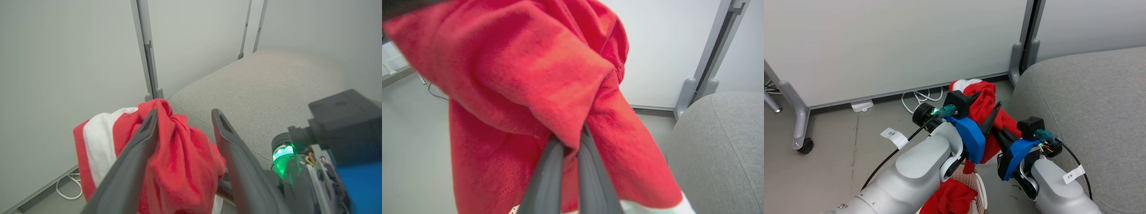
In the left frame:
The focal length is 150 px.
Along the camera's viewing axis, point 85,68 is 52 cm out.
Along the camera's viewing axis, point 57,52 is 44 cm out.
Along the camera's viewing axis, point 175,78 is 91 cm out.
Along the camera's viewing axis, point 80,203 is 56 cm out.
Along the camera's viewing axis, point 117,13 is 54 cm out.
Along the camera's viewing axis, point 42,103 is 46 cm out.
